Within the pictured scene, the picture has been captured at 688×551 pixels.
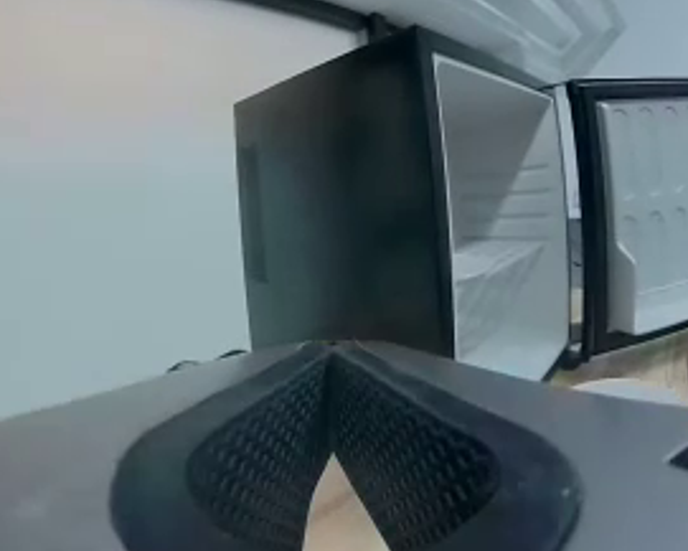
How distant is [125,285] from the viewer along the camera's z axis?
897 mm

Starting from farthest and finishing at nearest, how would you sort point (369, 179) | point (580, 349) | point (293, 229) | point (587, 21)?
point (587, 21) > point (580, 349) > point (293, 229) > point (369, 179)

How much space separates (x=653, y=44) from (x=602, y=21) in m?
0.453

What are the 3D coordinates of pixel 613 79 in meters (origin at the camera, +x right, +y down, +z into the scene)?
(0.456, -0.292, 0.508)

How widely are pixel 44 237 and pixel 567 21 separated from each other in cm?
296.1

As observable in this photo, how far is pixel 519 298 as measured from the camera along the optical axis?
674 mm

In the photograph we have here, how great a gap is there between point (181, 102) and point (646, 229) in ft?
3.604

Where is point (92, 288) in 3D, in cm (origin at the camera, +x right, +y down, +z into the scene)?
(-60.0, 6.0, 84.3)

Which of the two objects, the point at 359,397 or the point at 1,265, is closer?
the point at 359,397

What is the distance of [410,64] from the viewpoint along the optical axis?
29.2cm

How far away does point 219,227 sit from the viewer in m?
1.050

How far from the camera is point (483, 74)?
365 millimetres

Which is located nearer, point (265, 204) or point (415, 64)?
point (415, 64)

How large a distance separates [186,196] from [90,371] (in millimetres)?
512

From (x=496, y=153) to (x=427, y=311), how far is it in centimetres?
42.1

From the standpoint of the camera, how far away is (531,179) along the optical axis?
0.603m

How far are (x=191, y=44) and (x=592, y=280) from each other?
1116mm

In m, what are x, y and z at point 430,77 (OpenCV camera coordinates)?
(0.078, -0.166, 0.295)

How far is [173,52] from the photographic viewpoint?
866 mm

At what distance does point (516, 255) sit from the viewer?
1.761 feet

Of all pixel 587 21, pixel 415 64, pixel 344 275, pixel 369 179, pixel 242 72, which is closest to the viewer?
pixel 415 64

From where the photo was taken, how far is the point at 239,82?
1.022 m

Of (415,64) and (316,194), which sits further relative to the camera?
(316,194)
